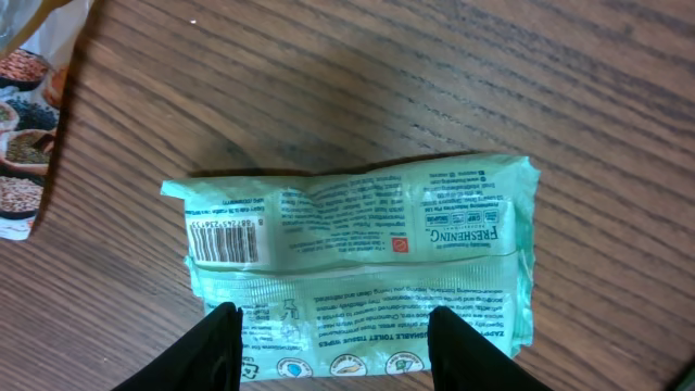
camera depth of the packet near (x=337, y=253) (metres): 0.114
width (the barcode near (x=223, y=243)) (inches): 0.5
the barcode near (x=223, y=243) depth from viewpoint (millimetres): 116
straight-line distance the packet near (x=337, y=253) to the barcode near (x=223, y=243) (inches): 1.5
